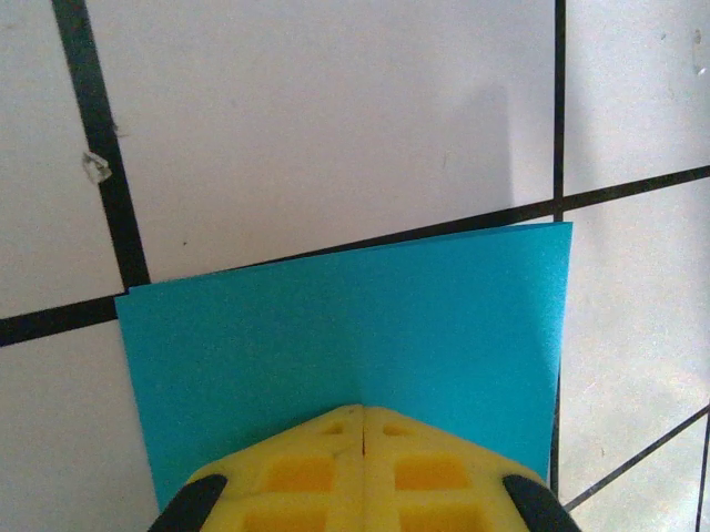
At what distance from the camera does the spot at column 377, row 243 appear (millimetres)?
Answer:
Around 89mm.
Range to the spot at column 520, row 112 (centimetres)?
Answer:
It's roughly 10.1cm from the lens.
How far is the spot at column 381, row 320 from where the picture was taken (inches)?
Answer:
I'd estimate 3.5in.
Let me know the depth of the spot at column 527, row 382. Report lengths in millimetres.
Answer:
Close to 113mm.
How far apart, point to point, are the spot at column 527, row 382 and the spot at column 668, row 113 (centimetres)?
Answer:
About 9.2cm.
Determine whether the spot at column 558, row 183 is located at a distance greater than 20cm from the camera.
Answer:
No.
